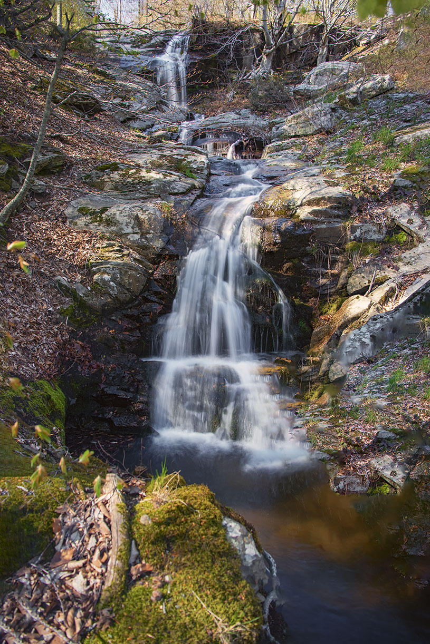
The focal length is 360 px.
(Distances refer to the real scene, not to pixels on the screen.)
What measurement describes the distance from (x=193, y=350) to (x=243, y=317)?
1.31m

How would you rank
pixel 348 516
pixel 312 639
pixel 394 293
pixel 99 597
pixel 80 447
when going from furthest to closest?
pixel 394 293, pixel 80 447, pixel 348 516, pixel 312 639, pixel 99 597

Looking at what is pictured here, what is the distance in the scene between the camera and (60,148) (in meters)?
9.08

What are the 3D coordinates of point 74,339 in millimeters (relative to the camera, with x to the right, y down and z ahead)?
(-2409, 293, 6160)

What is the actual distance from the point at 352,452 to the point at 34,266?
591 centimetres

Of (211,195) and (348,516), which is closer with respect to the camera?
(348,516)

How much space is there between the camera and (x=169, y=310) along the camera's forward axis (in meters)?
7.60

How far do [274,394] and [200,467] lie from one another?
6.22ft

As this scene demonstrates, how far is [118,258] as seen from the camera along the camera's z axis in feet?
23.2

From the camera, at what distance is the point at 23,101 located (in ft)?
29.3

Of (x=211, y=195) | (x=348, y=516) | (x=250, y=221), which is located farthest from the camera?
(x=211, y=195)

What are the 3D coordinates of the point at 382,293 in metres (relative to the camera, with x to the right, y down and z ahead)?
(3.16, -0.53, 6.79)

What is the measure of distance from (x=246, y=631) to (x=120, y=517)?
0.90 m

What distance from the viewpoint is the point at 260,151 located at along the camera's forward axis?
1421 cm

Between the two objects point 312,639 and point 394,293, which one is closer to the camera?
point 312,639

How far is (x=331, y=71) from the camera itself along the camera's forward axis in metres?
14.7

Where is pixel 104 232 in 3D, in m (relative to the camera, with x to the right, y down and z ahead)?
(-2.28, -1.85, 7.45)

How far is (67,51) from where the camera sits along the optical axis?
9758 millimetres

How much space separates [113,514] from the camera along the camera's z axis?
7.02 ft

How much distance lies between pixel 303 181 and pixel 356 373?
4.98m

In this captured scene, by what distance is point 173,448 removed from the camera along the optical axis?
573 centimetres

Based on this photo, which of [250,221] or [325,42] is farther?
[325,42]

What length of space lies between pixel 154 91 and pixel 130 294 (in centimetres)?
1365
